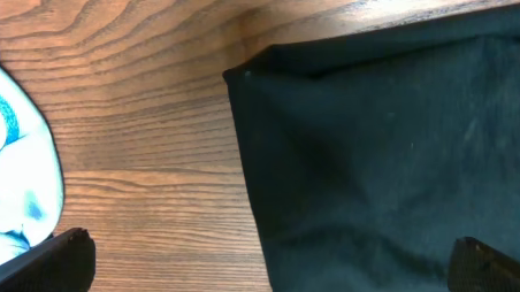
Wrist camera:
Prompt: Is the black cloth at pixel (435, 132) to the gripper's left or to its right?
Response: Right

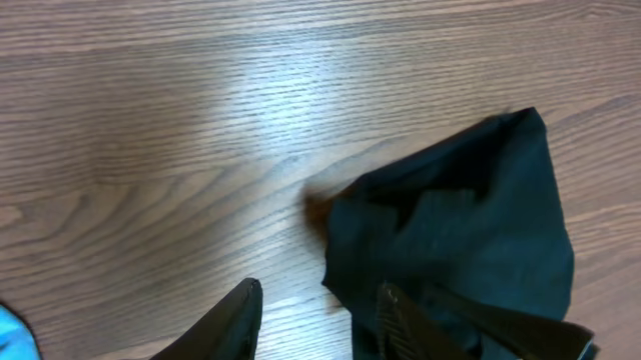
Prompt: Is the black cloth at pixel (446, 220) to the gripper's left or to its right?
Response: Right

